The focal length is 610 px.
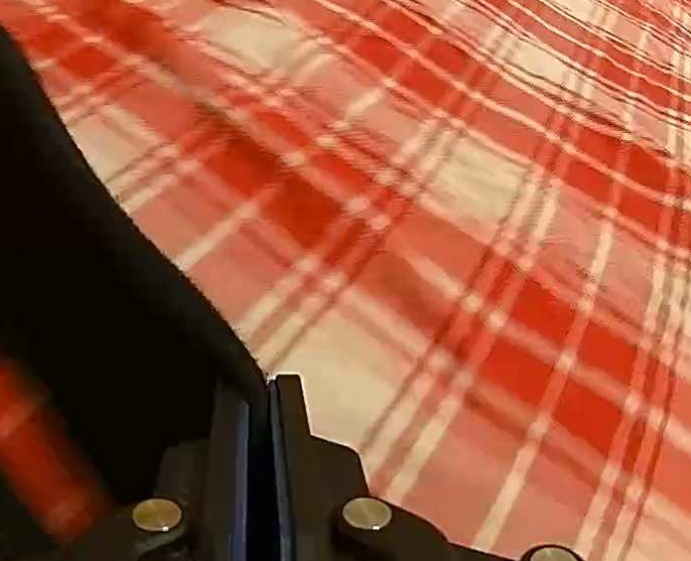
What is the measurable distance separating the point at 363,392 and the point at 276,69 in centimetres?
20.6

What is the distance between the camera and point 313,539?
80mm

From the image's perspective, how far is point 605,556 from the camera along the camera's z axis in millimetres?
211

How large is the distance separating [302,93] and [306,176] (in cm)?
6.6

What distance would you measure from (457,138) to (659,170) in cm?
15.4

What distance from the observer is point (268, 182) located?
11.49 inches

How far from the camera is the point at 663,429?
9.94 inches

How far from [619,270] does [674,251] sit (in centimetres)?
5.1

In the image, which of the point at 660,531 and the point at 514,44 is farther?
the point at 514,44

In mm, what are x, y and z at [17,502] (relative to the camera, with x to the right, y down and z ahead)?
(-105, 76, 171)

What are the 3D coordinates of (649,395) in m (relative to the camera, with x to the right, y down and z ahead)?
(0.147, 0.056, 0.264)

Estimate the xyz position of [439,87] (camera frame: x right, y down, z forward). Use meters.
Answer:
(0.064, -0.123, 0.381)

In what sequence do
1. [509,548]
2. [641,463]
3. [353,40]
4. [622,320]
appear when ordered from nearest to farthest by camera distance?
[509,548], [641,463], [622,320], [353,40]

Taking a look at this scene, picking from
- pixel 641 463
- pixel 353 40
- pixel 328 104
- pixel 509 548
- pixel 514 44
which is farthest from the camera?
pixel 514 44

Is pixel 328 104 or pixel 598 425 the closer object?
pixel 598 425

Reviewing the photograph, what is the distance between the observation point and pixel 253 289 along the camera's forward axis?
0.26m

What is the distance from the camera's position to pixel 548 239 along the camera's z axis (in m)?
0.32

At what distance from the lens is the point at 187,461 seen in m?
0.10

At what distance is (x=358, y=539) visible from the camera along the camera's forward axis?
0.253 ft

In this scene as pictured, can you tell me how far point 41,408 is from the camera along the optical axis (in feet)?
0.66

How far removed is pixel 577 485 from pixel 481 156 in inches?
7.70

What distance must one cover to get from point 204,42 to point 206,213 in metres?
0.14
